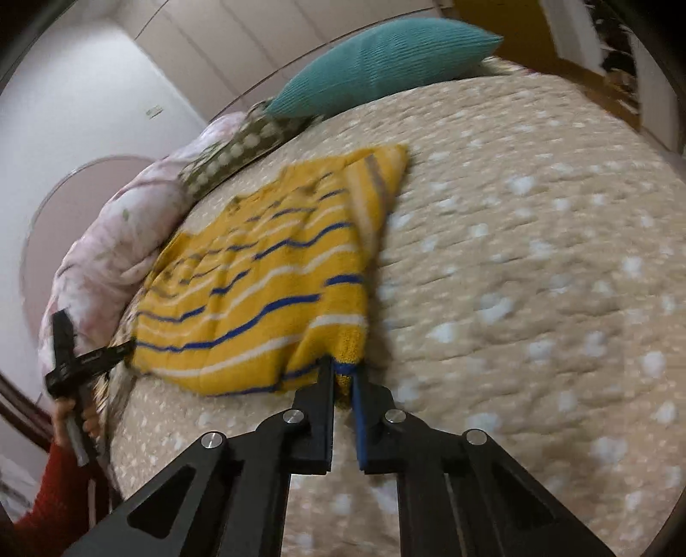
(1) how far away is the spot at pixel (455,289) from the camera in this shot
Tell me briefly.
Solution: About 12.8 cm.
(2) camera to the spot at pixel (461,331) distance pls
Tell me briefly.
Solution: 11.5 cm or so.
(3) I'd like the distance from the camera to the spot at pixel (254,437). Tell me briefly.
Solution: Its depth is about 6.9 cm.
(4) From the camera's point of view, is the spot at pixel (263,297) more than 10 cm away?
Solution: yes
(5) Guess how far the spot at pixel (523,297) is from the lens. Tell me briefly.
Solution: Roughly 10.4 cm from the viewpoint.
(6) For this image, determine the depth of the spot at pixel (356,329). Tell me briefly.
Solution: About 11.9 cm from the camera.
(7) what is distance of the spot at pixel (518,239) to the camera
Tell me briefly.
Solution: The camera is 12.0 cm from the spot at pixel (518,239).
(8) The spot at pixel (461,331) is how far from the spot at pixel (523,297)? Tell me briefly.
Solution: Approximately 3.6 cm.
